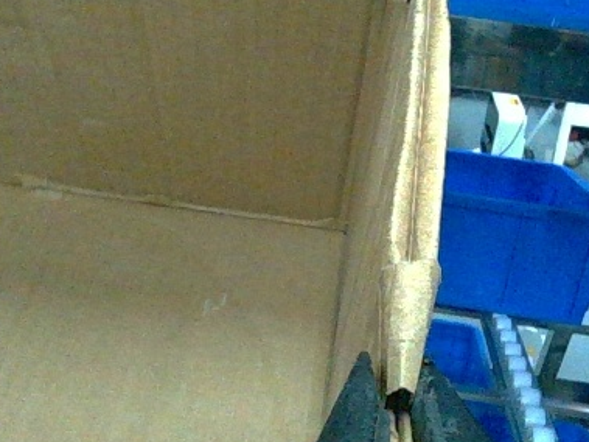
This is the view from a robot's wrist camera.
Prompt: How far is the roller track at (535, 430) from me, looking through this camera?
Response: 64.9 cm.

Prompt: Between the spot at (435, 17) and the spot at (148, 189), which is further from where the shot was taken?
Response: The spot at (148, 189).

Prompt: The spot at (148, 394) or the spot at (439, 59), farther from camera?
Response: The spot at (148, 394).

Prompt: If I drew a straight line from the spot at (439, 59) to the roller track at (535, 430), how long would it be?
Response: 61.5 cm.

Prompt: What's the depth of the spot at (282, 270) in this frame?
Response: 31.9 cm.

